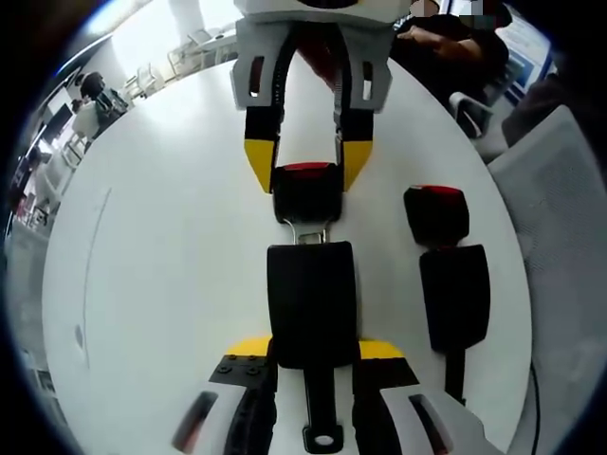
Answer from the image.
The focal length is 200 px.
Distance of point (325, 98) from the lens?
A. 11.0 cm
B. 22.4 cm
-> B
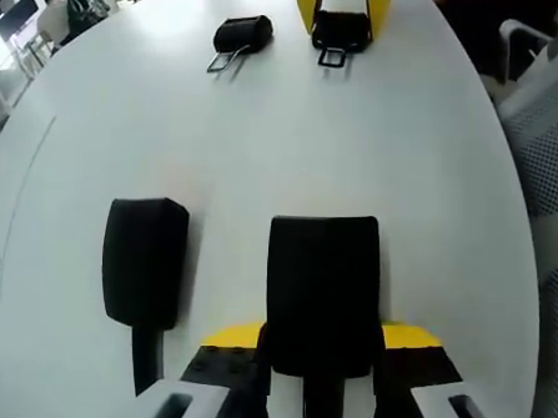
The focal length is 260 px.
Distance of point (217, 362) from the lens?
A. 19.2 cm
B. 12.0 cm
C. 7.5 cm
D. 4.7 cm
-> C
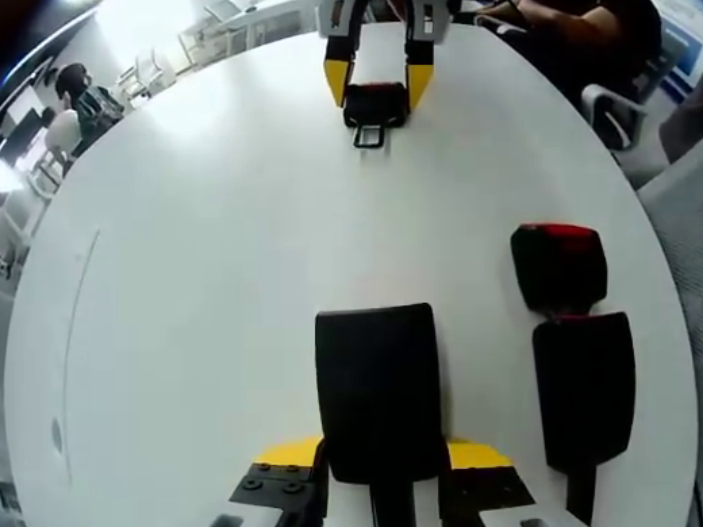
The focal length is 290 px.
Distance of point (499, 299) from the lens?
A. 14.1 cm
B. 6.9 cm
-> A
